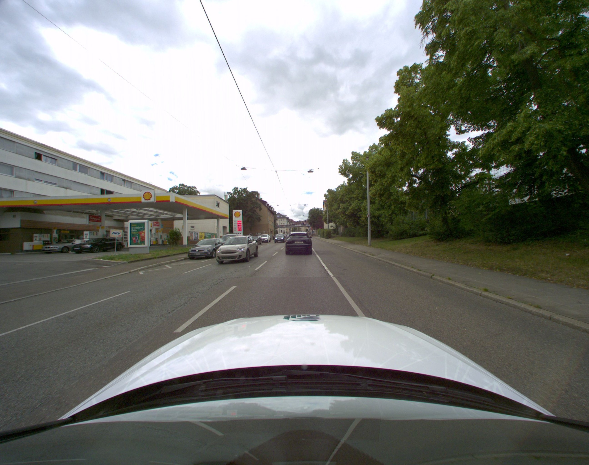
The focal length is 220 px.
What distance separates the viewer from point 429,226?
15.4 m

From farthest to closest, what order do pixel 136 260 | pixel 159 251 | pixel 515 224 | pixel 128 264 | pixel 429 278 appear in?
pixel 159 251
pixel 136 260
pixel 128 264
pixel 515 224
pixel 429 278

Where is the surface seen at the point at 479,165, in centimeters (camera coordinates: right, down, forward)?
(771, -275, 938)

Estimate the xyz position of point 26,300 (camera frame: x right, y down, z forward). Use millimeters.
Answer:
(-7800, 1961, 6308)

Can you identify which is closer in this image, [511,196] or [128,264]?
[511,196]

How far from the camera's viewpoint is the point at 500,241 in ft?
33.7

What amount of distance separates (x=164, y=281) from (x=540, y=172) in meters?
12.8

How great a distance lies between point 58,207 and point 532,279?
1461 inches

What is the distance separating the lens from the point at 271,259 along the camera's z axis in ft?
43.9

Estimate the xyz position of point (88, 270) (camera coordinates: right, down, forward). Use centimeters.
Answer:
(-1046, 191, 1097)

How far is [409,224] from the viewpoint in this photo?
2123cm

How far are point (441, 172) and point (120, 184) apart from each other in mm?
47189

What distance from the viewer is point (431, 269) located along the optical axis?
26.1 feet

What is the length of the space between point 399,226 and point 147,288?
2042 cm

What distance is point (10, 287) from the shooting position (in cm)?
762

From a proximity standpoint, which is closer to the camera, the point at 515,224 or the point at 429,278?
the point at 429,278

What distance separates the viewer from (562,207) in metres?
8.79

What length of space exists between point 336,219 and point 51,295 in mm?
38052

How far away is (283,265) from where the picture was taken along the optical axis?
10.7m

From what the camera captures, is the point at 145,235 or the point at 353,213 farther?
the point at 353,213

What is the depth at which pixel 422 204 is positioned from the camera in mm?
16615

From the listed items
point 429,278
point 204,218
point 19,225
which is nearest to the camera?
point 429,278

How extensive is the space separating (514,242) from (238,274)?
39.6 ft
